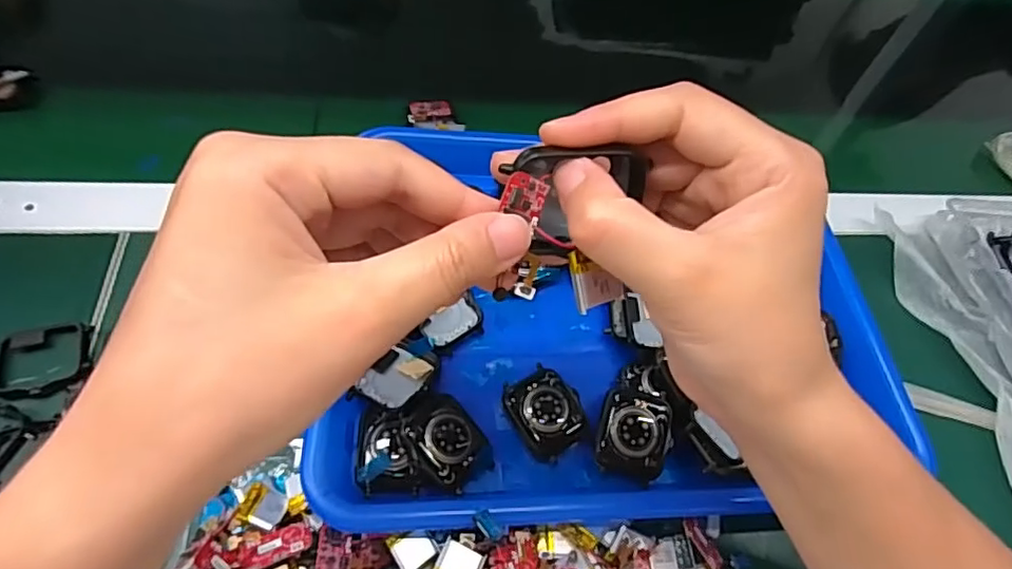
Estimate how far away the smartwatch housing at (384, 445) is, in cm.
30.1
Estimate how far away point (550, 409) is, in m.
0.32
